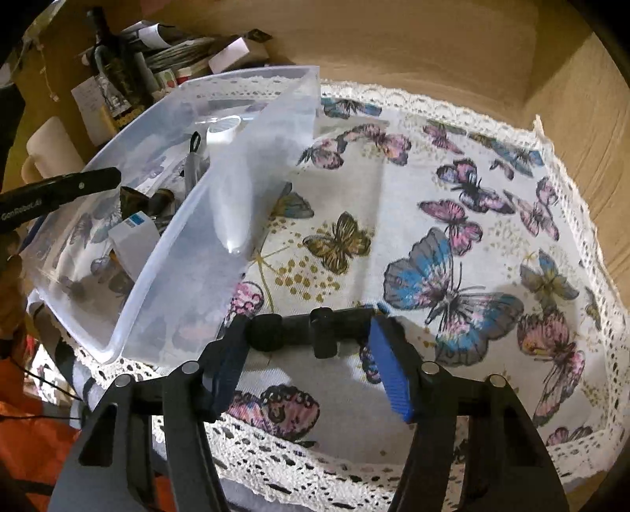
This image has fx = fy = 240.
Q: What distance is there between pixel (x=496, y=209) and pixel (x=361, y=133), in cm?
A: 15.5 centimetres
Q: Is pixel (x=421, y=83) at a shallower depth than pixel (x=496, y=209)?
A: No
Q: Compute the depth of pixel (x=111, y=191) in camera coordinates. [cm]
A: 21.7 centimetres
